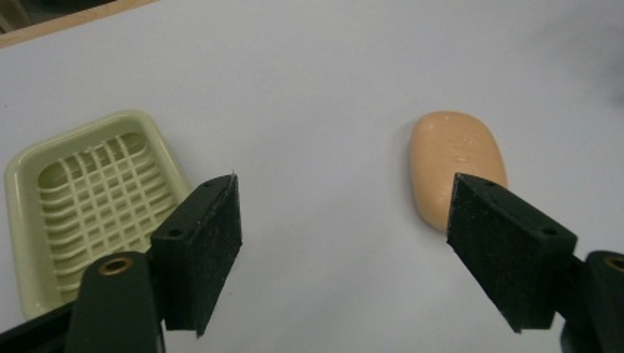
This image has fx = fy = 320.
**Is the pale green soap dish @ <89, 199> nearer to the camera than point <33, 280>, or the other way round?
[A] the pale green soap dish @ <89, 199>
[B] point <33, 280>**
[B] point <33, 280>

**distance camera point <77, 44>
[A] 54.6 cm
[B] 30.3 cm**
[B] 30.3 cm

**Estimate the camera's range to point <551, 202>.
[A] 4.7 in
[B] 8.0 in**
[B] 8.0 in

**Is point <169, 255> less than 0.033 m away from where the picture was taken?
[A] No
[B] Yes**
[A] No

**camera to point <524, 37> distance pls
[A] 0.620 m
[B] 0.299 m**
[B] 0.299 m

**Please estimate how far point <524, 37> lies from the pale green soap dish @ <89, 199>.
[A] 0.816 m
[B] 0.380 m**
[B] 0.380 m

